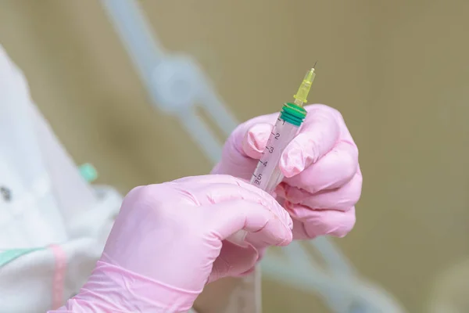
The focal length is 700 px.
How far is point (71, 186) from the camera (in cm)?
50.1
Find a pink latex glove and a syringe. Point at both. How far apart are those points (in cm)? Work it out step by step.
Pink latex glove: pixel (306, 170), depth ≈ 41.1 cm
Syringe: pixel (278, 145), depth ≈ 39.5 cm
Gap across the image ≈ 2.2 cm
Depth gap = 41.1 - 39.5 = 1.6 cm
Total distance = √(gap across the image² + depth gap²) = √(2.2² + 1.6²) = 2.7 cm
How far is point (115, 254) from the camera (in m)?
0.351
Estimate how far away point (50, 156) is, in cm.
49.4
